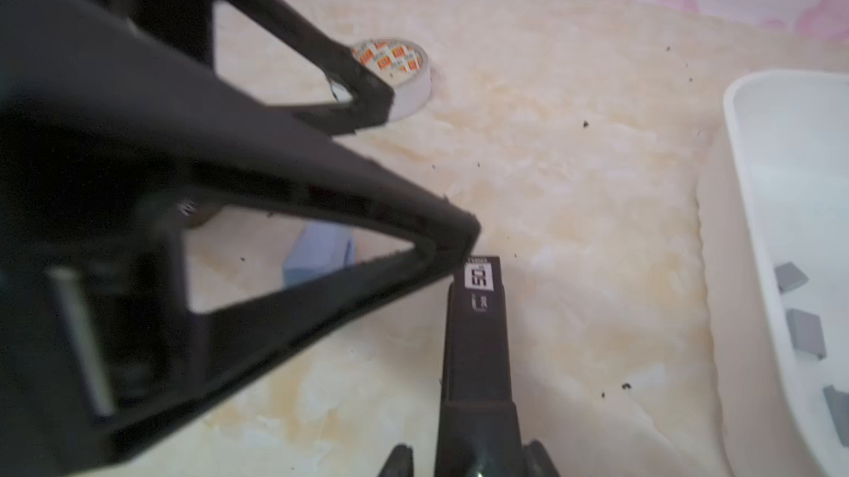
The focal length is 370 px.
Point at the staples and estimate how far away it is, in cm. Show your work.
Pixel: (806, 332)
Opposite edges: (800, 310), (811, 355)
Size in the image = sqrt((811 - 800)^2 + (355 - 310)^2) = 46 px
Physical size: about 2.3 cm
Depth = focal length * physical size / size in the image = 370 * 2.3 / 46 = 18.5 cm
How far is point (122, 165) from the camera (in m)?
0.040
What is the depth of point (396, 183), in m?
0.069
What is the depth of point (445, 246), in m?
0.087
